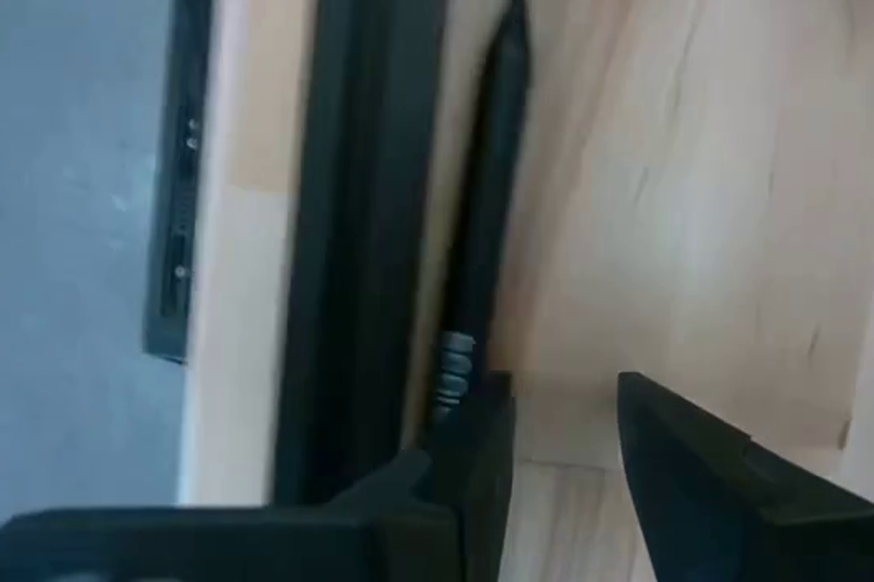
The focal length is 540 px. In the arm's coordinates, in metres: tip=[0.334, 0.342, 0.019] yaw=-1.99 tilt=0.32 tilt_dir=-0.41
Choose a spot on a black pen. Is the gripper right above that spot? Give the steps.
Black pen: at (478, 215)
Where the gripper would land: (564, 393)
Offset right in the image ≈ -0.016 m
Offset up in the image ≈ 0.037 m
Image right, in the arm's axes = (cos(yaw), sin(yaw)) = (cos(-1.99), sin(-1.99)) = (-0.407, -0.913)
Image up, in the arm's axes = (-sin(yaw), cos(yaw)) = (0.913, -0.407)
Move = offset right * image right + offset up * image up = -0.016 * (-0.407, -0.913) + 0.037 * (0.913, -0.407) = (0.040, 0.000) m
New position = tip + move = (0.334, 0.342) + (0.040, 0.000) = (0.374, 0.342) m
Length of the move = sqrt(0.040^2 + 0.000^2) = 0.040 m
Lined up (within 0.02 m)? 0.040 >= 0.02, so no
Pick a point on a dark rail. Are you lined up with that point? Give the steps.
Dark rail: at (356, 232)
Where the gripper would land: (564, 393)
Offset right in the image ≈ -0.037 m
Offset up in the image ≈ 0.033 m
Image right, in the arm's axes = (cos(yaw), sin(yaw)) = (cos(-1.99), sin(-1.99)) = (-0.407, -0.913)
Image up, in the arm's axes = (-sin(yaw), cos(yaw)) = (0.913, -0.407)
Move = offset right * image right + offset up * image up = -0.037 * (-0.407, -0.913) + 0.033 * (0.913, -0.407) = (0.045, 0.020) m
New position = tip + move = (0.334, 0.342) + (0.045, 0.020) = (0.379, 0.362) m
Length of the move = sqrt(0.045^2 + 0.020^2) = 0.049 m
Lined up (within 0.02 m)? 0.049 >= 0.02, so no
